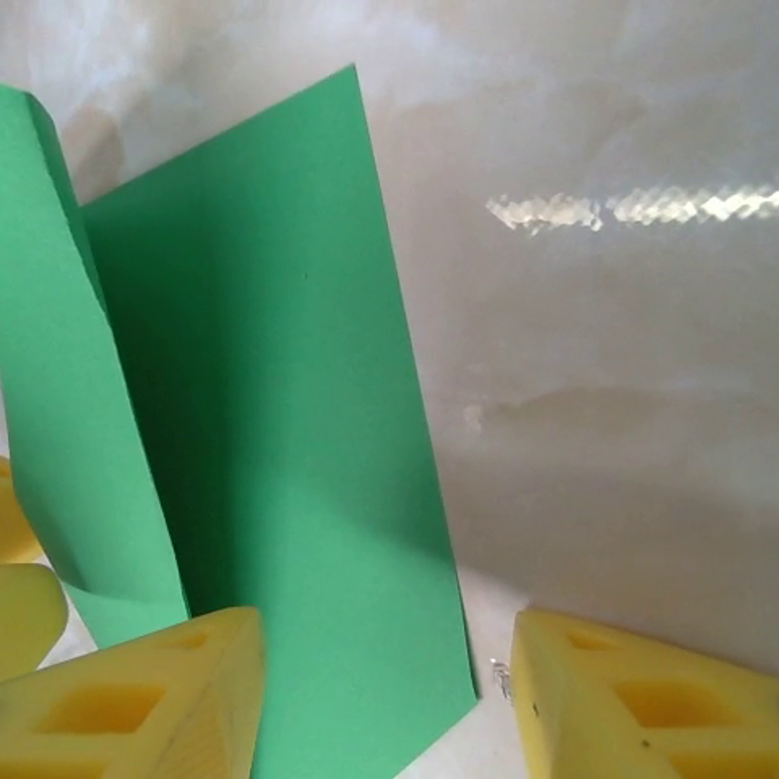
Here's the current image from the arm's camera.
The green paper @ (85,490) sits six centimetres from the gripper's fingertips.
